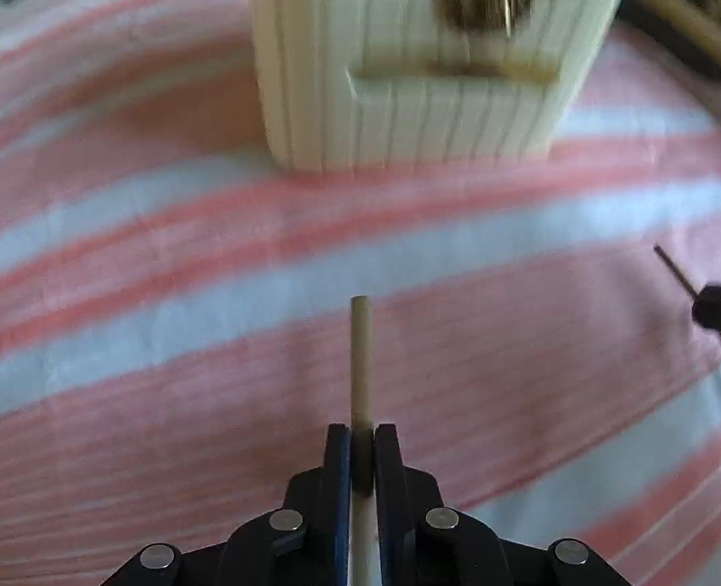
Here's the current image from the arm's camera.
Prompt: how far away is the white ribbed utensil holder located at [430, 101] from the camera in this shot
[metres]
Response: 0.165 m

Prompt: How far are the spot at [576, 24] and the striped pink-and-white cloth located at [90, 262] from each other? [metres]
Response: 0.243 m

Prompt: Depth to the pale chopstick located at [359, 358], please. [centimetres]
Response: 13.9 cm

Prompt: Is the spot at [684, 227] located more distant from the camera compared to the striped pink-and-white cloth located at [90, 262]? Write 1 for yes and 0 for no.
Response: 1

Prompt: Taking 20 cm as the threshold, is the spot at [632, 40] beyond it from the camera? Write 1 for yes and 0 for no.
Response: 1

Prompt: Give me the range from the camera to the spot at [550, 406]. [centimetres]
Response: 14.8 cm

